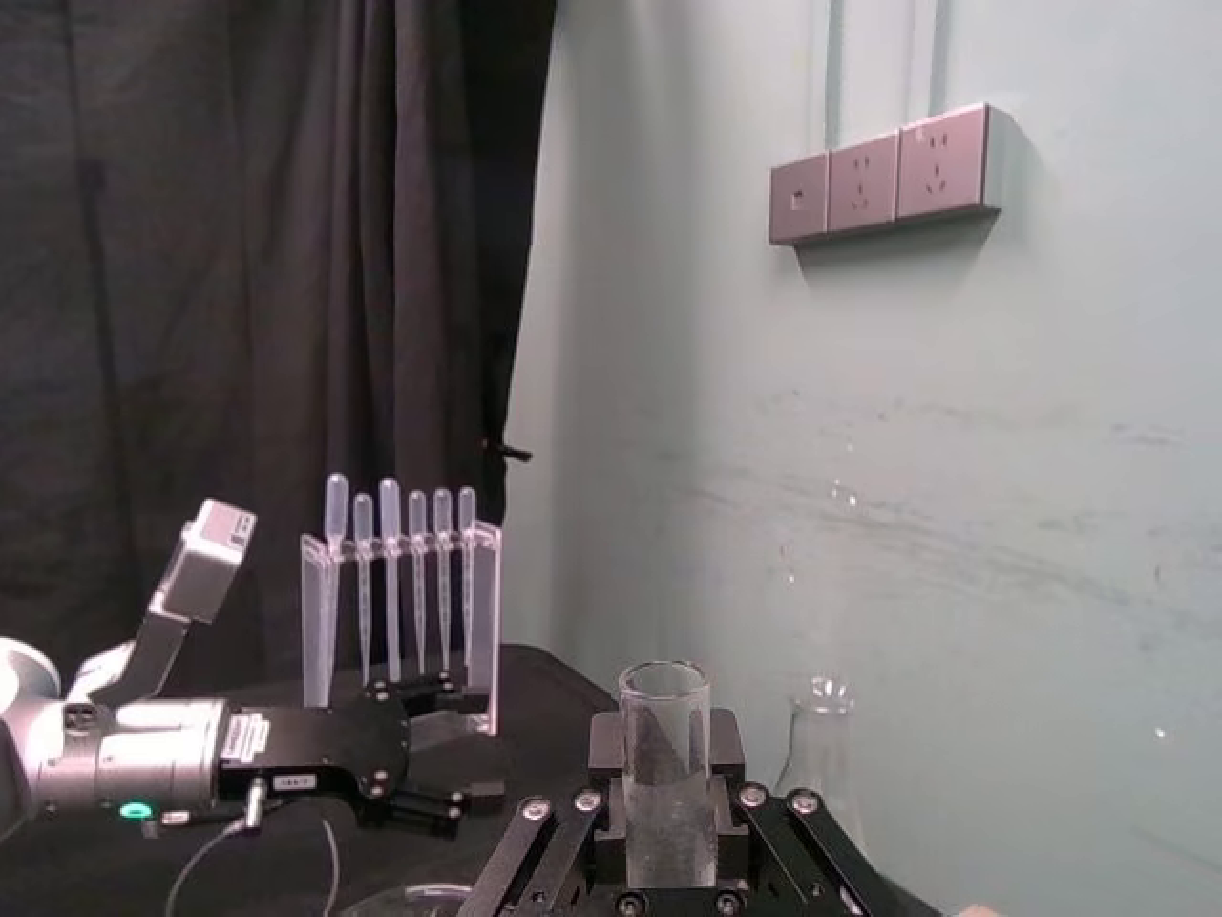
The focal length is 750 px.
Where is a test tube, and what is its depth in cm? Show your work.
Location: (663, 822)
Edge pixels: (624, 776), (708, 772)
Span in the image = √((708 − 624)² + (776 − 772)²) = 84 px
Physical span ≈ 1.6 cm
Depth = focal length × physical span ÷ span in the image = 750 × 1.6 ÷ 84 = 14.3 cm
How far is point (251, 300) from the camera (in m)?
1.140
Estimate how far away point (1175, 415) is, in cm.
58.4
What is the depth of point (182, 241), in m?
1.094
